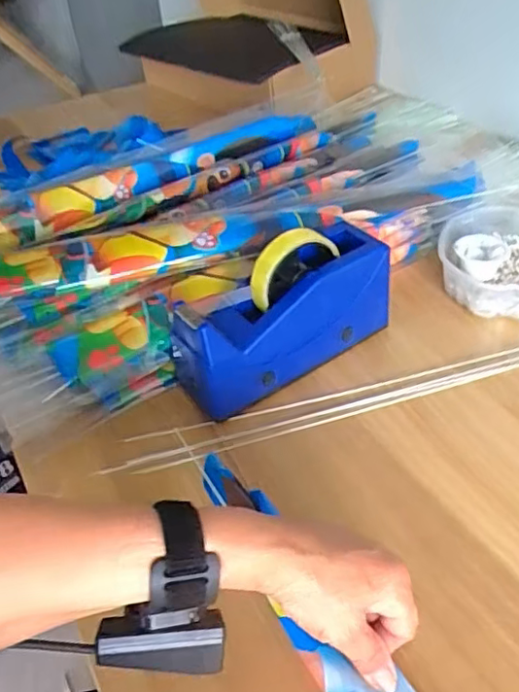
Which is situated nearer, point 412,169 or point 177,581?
point 177,581

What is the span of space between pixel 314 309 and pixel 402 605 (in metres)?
0.259

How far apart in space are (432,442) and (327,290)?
0.511 feet

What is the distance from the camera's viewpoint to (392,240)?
639 millimetres

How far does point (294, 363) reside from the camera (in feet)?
1.733

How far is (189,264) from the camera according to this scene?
22.37 inches

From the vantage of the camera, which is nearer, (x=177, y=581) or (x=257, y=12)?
(x=177, y=581)

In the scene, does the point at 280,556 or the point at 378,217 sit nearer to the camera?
the point at 280,556

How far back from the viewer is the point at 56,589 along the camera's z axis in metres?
0.280

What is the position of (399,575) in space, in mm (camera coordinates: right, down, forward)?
(79, 130, 325)

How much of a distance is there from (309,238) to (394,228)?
6.53 inches

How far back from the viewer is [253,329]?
1.630 feet

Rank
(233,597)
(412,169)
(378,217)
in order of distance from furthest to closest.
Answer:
(412,169) → (378,217) → (233,597)

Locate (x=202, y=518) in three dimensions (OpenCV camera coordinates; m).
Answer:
(-0.030, 0.092, 0.314)

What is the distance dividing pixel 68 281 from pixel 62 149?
55.8 cm

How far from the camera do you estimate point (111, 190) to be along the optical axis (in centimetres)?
73.3

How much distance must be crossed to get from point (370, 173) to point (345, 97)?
48.0 cm

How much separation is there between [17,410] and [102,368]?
0.288 ft

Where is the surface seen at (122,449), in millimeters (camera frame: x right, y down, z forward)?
(-114, 87, 503)

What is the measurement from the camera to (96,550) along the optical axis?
287mm

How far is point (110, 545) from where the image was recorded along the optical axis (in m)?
0.289

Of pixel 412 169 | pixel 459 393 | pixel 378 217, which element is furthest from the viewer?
pixel 412 169

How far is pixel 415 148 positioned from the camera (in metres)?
0.750
